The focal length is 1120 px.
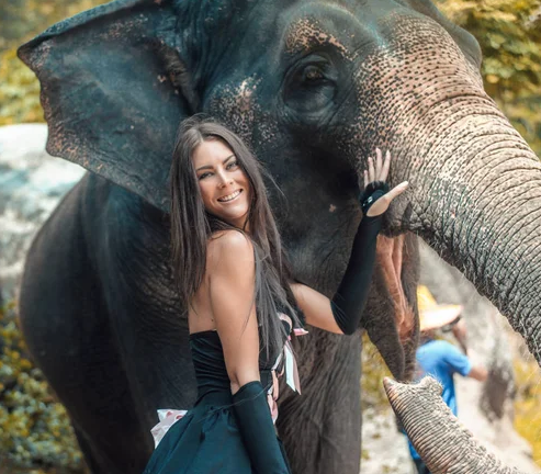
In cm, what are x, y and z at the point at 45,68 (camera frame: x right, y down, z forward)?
(-79, -59, 395)

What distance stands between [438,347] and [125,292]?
1673 millimetres

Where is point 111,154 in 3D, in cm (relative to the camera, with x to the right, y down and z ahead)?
(-54, -28, 384)

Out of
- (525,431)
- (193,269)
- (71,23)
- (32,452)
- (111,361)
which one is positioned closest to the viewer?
(193,269)

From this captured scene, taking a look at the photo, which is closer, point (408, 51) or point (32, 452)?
point (408, 51)

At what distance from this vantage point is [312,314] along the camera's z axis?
316cm

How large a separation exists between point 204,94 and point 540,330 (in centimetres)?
158

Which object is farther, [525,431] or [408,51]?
[525,431]

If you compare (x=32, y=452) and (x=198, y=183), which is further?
(x=32, y=452)

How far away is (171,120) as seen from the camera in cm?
389

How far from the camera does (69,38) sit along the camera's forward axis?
3964 mm

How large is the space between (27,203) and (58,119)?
457 cm

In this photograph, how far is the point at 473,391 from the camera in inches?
299

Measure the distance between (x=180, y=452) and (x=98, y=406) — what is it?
2513 mm

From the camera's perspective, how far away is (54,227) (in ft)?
18.0

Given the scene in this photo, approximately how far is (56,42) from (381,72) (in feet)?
4.12

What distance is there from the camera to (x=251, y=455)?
261cm

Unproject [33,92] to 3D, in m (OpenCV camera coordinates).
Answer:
(-3.09, -1.88, 14.69)

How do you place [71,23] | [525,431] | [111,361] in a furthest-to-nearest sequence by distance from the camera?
[525,431] → [111,361] → [71,23]

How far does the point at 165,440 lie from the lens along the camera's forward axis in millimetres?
2742

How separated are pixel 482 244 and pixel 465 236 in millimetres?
66

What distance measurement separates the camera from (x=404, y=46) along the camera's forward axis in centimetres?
337

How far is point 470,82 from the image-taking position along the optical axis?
3.30 m
